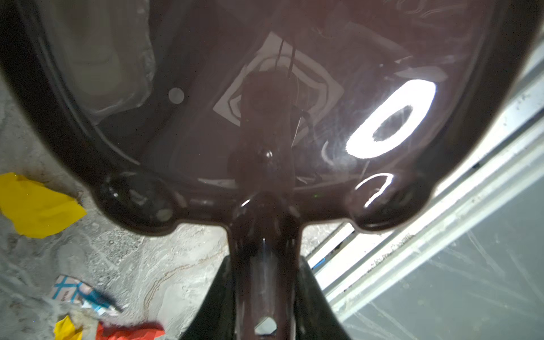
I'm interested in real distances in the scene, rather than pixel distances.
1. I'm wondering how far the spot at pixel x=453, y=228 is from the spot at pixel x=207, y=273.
Close to 23.7 centimetres.
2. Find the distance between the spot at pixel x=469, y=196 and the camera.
16.0 centimetres from the camera.
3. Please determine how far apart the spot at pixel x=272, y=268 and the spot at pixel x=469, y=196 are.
Around 18.9 centimetres, point to point.
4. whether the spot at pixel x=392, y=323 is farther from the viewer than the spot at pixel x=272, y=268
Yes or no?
Yes
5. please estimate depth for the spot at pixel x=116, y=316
Looks like 22.2 centimetres.
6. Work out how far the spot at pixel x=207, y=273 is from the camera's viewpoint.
19.7 centimetres.
